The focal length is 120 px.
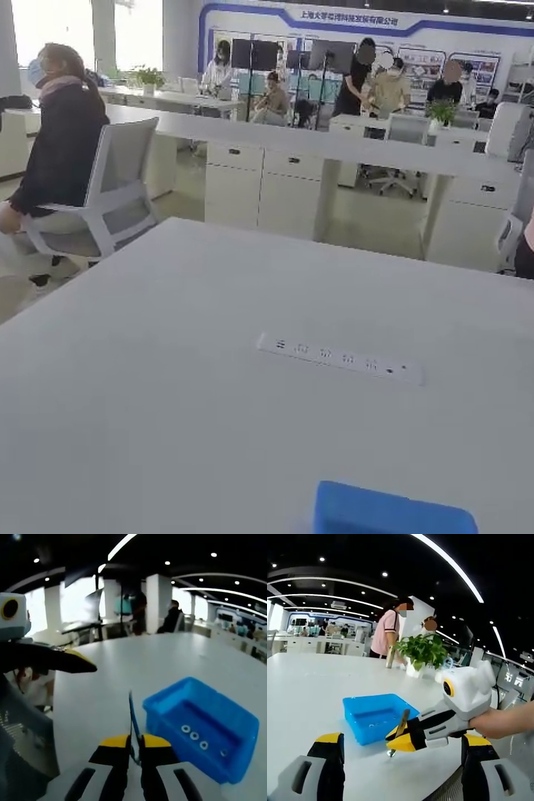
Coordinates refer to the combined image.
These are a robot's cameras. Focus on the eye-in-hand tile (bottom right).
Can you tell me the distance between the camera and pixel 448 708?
7.07 inches

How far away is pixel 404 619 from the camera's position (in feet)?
9.446

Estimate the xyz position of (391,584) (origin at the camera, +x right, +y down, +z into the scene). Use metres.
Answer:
(-0.253, -2.307, 2.671)

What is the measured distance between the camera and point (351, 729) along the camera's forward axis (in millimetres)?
228

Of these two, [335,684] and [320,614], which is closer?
[335,684]

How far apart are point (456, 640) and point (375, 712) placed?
5110 millimetres

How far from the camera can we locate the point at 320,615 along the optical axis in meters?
4.015

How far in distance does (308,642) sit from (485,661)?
2.671 meters

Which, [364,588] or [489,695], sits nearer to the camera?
[489,695]

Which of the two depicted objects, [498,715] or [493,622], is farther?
[493,622]

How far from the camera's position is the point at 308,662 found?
0.579 m

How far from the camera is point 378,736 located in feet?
0.690

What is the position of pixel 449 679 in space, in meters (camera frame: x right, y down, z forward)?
(0.067, 0.016, 0.151)

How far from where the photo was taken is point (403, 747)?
15.0 centimetres

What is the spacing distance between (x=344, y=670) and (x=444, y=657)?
2.092 ft

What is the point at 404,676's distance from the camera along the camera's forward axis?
79.6cm

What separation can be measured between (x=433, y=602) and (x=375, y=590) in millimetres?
1851
